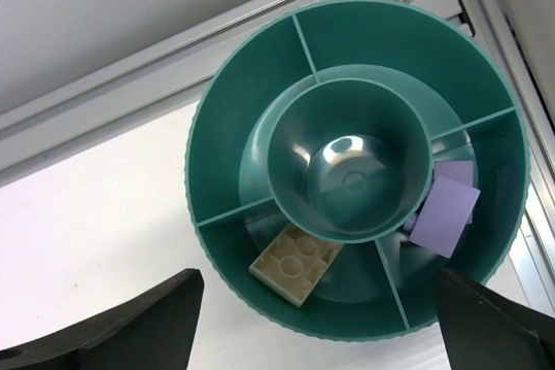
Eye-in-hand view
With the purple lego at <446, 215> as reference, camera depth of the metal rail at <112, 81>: farther.
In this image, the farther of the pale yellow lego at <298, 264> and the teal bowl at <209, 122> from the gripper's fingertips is the teal bowl.
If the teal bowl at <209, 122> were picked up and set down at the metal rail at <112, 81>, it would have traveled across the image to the left.
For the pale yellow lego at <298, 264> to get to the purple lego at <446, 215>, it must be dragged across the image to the right.
